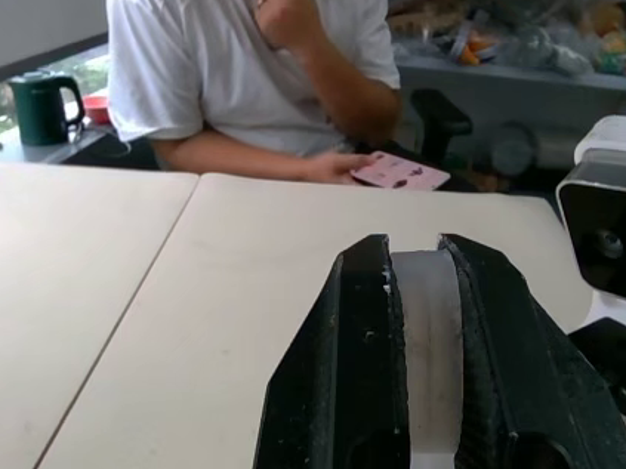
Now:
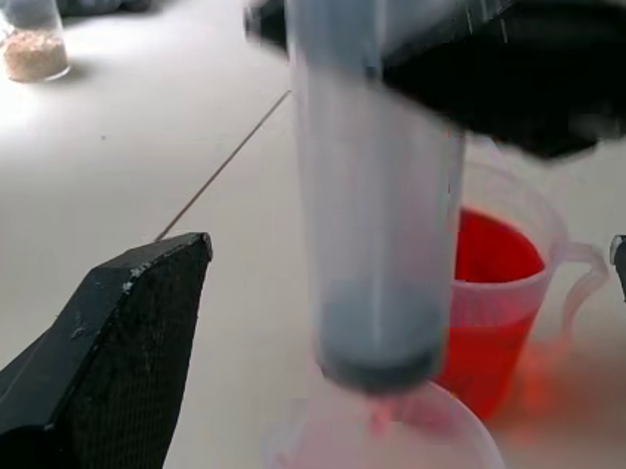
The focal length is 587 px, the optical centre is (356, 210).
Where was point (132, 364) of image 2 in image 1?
on the gripper
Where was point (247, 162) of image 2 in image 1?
[67, 456]
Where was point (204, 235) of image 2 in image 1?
on the gripper
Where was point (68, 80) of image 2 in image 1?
out of view
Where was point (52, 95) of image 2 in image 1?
out of view
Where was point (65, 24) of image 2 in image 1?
out of view
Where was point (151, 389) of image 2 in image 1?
on the gripper
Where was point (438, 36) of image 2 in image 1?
moved
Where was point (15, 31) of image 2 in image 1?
out of view
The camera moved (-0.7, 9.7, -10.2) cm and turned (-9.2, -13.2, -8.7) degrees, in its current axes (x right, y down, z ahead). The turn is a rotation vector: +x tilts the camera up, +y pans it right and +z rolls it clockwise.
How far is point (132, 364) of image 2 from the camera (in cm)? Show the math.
Match in image 1: it moves with the camera, so can't triangulate
Depth by eye ≈ 7.1 cm
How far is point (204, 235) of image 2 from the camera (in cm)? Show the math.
Match in image 1: it moves with the camera, so can't triangulate
Depth by eye ≈ 10.3 cm
